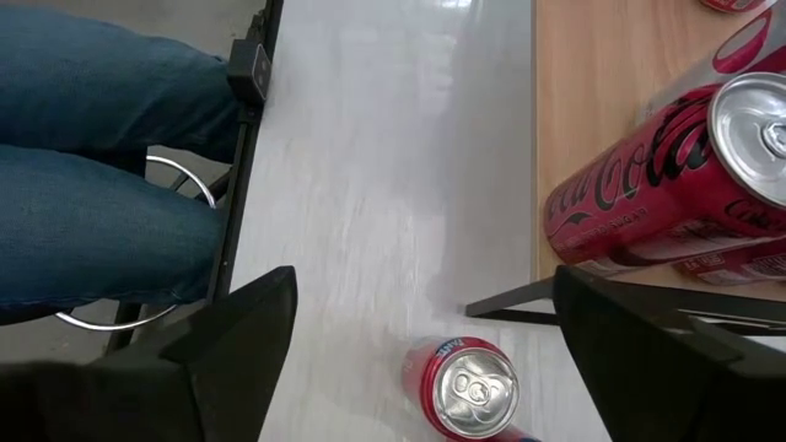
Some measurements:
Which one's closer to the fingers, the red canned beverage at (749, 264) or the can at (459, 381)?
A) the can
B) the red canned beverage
A

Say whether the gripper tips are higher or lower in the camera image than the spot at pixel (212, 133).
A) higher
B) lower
B

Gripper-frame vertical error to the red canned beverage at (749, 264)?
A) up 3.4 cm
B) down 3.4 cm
B

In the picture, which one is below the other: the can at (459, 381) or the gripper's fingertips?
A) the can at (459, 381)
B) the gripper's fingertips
A

